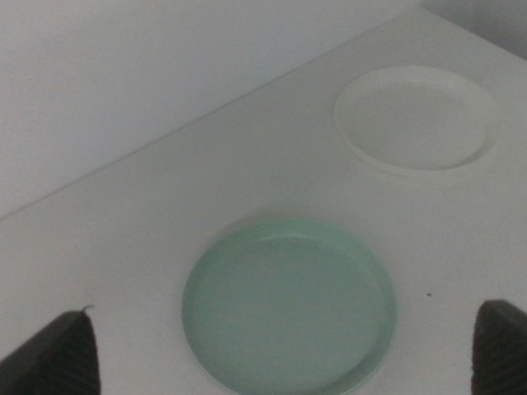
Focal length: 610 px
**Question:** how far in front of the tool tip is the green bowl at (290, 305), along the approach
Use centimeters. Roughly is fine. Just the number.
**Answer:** 38

